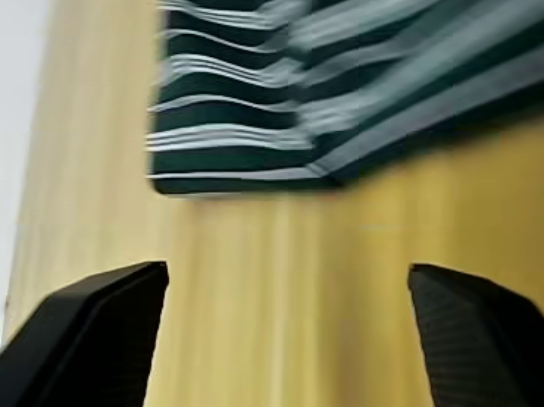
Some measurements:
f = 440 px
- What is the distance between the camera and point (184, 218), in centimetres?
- 27.7 centimetres.
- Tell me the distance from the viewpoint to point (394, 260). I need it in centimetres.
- 15.8 centimetres.
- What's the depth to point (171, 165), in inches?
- 10.0 inches.
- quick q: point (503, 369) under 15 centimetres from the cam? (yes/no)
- Yes.
